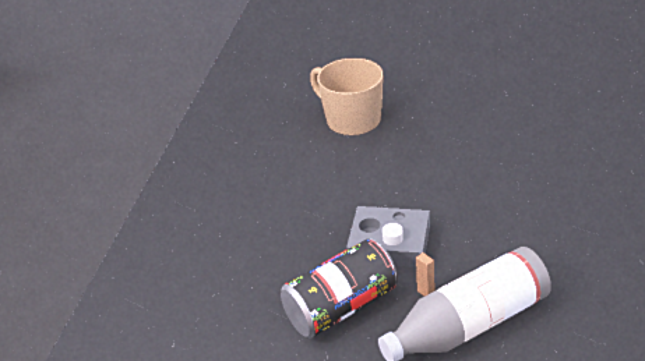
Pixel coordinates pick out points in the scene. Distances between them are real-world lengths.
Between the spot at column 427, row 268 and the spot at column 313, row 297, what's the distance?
13.6 centimeters

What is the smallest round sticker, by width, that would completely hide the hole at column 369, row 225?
2.7 centimeters

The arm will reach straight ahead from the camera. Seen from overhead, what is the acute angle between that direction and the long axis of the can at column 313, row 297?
60°

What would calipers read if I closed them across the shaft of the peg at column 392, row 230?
2.4 centimeters

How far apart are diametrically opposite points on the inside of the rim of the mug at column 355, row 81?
9.1 centimeters

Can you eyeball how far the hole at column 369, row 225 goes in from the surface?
1.6 centimeters

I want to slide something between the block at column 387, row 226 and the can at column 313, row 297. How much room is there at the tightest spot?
0.9 centimeters

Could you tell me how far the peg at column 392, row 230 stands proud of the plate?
1.4 centimeters

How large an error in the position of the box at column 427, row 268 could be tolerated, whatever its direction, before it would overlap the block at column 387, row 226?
3.1 centimeters

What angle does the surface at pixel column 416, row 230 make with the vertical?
90°

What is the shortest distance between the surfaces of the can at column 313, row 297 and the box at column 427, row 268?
2.3 centimeters

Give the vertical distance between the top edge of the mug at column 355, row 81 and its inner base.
7.6 centimeters

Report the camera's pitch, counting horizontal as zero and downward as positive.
39°

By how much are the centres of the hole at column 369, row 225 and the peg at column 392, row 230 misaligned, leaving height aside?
3.9 centimeters

